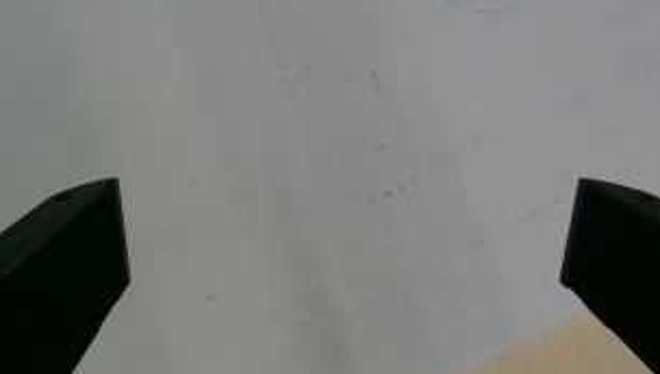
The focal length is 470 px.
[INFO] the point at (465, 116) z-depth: 0.30 metres
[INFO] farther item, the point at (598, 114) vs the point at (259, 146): the point at (598, 114)
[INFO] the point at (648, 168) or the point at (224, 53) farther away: the point at (648, 168)
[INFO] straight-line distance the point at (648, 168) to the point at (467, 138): 0.13 metres
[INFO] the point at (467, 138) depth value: 0.30 metres
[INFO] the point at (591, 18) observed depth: 0.32 metres
